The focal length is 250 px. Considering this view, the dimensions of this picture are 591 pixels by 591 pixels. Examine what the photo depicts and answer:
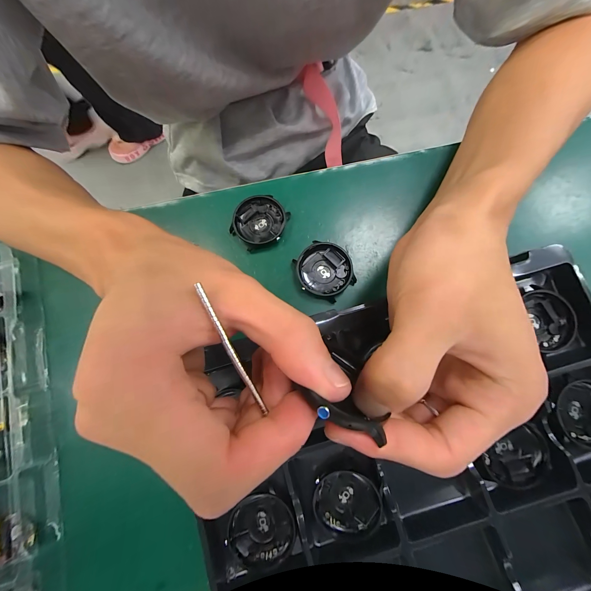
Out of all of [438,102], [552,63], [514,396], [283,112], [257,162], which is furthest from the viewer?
[438,102]

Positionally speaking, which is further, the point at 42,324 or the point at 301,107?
the point at 301,107

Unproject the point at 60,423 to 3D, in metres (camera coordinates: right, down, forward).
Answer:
(-0.186, 0.102, 0.202)

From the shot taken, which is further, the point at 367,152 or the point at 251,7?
the point at 367,152

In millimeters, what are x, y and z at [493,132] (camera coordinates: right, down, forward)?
(132, -109, 170)

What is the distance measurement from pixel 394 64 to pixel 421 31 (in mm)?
241

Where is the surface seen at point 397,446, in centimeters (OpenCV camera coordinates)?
(3.8, 5.7, 9.6)

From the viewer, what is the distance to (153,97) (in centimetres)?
25.9

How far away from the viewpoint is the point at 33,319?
212mm

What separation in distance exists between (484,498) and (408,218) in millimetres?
213

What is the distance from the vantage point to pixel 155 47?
8.40 inches

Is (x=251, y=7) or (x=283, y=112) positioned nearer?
(x=251, y=7)

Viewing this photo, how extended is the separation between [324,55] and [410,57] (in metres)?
1.490

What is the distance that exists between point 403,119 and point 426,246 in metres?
1.524

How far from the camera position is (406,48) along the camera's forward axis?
4.282ft

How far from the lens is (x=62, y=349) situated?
0.219m

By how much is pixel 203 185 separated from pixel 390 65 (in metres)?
1.470

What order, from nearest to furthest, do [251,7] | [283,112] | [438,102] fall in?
[251,7]
[283,112]
[438,102]

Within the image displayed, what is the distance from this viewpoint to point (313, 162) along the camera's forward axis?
0.446 m

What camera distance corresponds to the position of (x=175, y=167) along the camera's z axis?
1.463 ft

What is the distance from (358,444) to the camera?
0.097m

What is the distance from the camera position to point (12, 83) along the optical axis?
18.4 centimetres

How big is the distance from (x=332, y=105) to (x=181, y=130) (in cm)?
24.3
